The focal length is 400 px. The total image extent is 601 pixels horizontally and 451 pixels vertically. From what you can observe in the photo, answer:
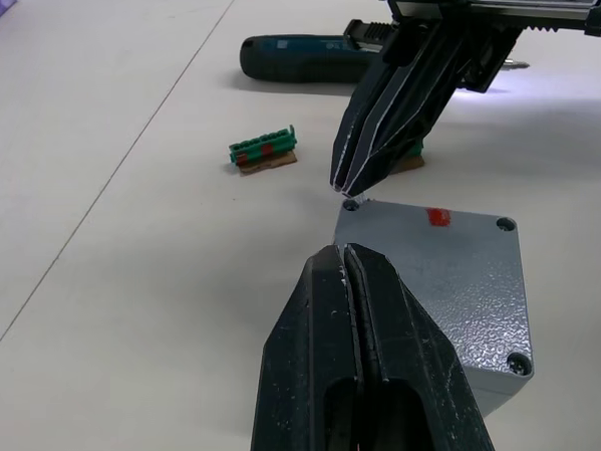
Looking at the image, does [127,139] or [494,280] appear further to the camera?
[127,139]

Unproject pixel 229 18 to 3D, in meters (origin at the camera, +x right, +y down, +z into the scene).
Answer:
(-0.083, -0.240, 0.452)

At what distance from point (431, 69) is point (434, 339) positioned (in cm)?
12.1

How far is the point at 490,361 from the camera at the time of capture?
0.122m

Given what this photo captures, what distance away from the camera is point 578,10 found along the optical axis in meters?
0.126

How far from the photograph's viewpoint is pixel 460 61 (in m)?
0.152

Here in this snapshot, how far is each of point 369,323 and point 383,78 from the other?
0.125m

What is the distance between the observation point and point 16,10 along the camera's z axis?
1.740 feet

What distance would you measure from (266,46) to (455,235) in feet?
0.823

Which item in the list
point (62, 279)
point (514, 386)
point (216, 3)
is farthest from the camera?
point (216, 3)

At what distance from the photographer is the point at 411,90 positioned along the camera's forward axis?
15.2 centimetres

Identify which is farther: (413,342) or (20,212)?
(20,212)

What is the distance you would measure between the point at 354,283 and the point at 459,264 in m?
0.088

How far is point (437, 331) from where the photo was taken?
65 millimetres

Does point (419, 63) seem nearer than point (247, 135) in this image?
Yes

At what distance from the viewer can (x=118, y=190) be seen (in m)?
0.294

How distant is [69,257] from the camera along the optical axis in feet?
0.850

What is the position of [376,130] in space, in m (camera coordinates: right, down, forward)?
(0.029, -0.037, 0.151)

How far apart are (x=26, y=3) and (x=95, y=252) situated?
0.500m

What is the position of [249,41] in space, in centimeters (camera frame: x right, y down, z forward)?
(-4.4, -15.9, 33.8)

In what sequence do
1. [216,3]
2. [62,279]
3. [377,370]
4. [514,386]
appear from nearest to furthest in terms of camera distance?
[377,370] → [514,386] → [62,279] → [216,3]

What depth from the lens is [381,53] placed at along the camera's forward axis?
0.161 meters

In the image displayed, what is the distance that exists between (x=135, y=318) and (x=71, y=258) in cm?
7.2
